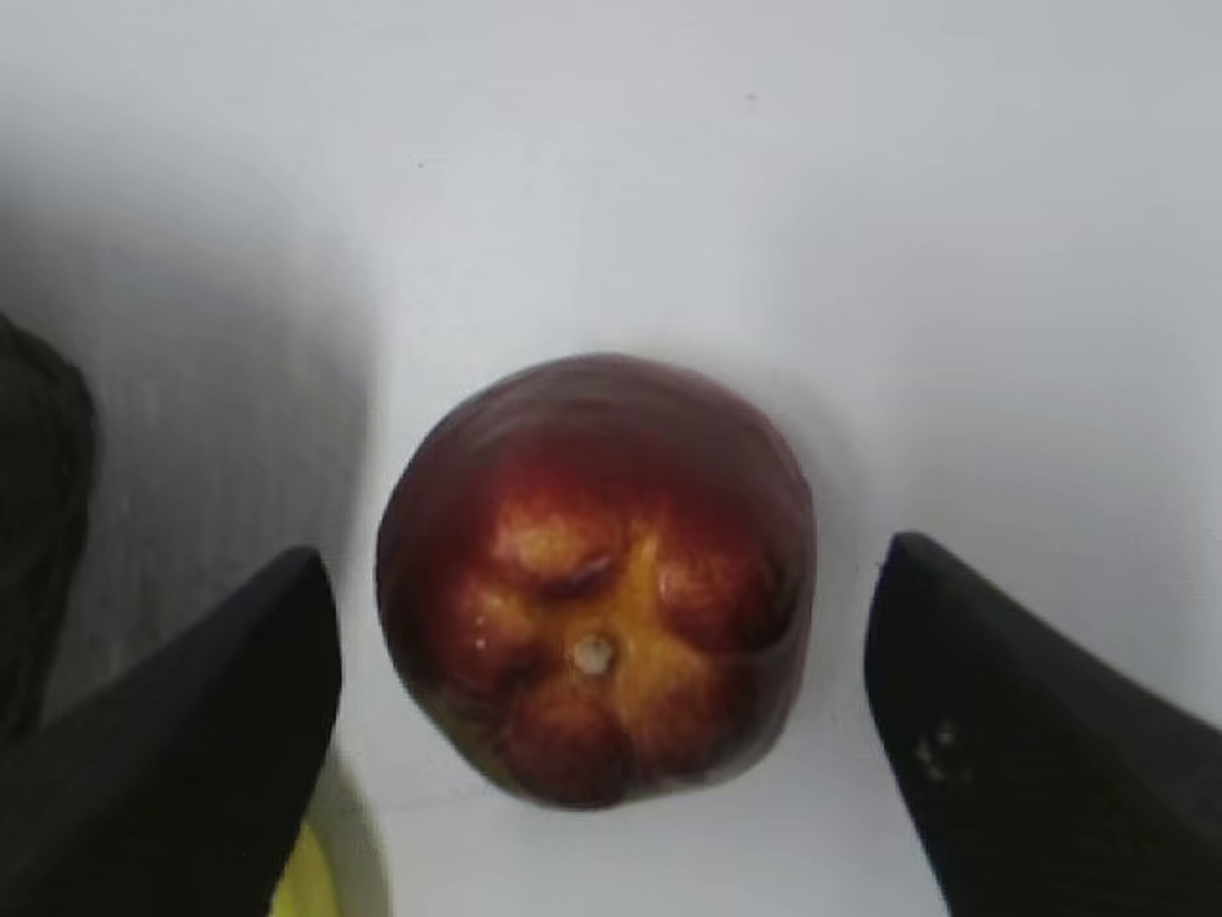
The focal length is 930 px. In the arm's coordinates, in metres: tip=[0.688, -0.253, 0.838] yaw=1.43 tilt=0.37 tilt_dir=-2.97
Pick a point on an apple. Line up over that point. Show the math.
Apple: pixel (596, 575)
Going straight down, the gripper lands at: (606, 620)
Error right in the image: about 0.000 m
Error up in the image: about 0.009 m
Image right, in the arm's axes = (cos(yaw), sin(yaw)) = (cos(1.43), sin(1.43)) = (0.140, 0.990)
Image up, in the arm's axes = (-sin(yaw), cos(yaw)) = (-0.990, 0.140)
Move = error right * image right + error up * image up = 0.000 * (0.140, 0.990) + 0.009 * (-0.990, 0.140) = (-0.009, 0.001) m
Target = tip + move = (0.688, -0.253) + (-0.009, 0.001) = (0.679, -0.252) m
Distance to move = sqrt((-0.009)^2 + 0.001^2) = 0.009 m
Lined up before the move (within 0.02 m)? 0.009 < 0.02, so yes
